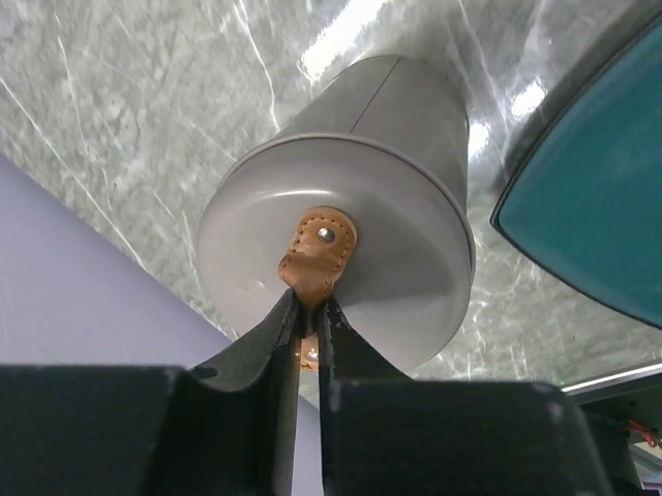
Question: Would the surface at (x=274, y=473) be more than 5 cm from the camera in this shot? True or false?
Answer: true

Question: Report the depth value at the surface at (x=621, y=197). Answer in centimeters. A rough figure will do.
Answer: Depth: 24 cm.

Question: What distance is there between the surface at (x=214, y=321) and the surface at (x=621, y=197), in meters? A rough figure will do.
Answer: Looks like 0.39 m.

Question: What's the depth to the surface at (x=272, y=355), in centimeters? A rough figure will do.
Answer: About 9 cm from the camera.

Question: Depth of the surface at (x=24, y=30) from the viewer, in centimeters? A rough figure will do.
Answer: 30 cm, roughly.

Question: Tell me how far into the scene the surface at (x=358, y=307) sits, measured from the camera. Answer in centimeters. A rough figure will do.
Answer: Around 15 cm.

